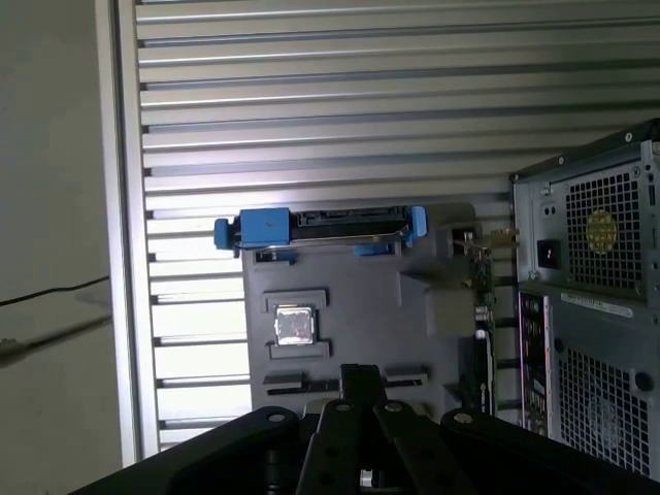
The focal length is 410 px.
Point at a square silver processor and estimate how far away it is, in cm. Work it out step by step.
Pixel: (294, 320)
Opposite edges: (274, 325), (314, 325)
Size in pixels = 314 - 274 = 40 px
Actual size ≈ 3.5 cm
Depth = focal length * actual size / size in pixels = 410 * 3.5 / 40 = 35.9 cm
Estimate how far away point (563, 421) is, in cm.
31.3
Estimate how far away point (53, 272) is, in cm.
116.0
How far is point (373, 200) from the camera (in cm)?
37.9
